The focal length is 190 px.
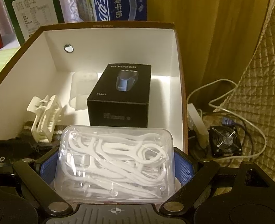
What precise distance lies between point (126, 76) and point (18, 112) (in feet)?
0.598

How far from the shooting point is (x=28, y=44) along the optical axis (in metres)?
0.279

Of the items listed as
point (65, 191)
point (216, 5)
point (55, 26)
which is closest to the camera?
point (65, 191)

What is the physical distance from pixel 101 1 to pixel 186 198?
40.8cm

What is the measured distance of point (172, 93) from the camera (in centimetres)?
29.8

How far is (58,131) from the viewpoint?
0.278 m

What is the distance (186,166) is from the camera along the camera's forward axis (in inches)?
4.30

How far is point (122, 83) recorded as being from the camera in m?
0.276

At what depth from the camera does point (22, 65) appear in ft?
0.889

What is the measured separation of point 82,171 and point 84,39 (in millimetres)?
274

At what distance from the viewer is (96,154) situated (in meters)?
0.123

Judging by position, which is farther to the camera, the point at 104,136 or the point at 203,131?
the point at 203,131

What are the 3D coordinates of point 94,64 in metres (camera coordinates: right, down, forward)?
(-0.083, -0.092, 0.367)

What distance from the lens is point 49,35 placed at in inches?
12.55

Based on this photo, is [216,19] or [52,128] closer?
[52,128]

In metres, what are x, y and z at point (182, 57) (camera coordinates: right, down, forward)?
(0.162, -0.186, 0.656)

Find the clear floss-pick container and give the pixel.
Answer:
(114,162)

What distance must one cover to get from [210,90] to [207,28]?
274mm

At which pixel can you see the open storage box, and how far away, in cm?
[110, 26], 30.3 cm
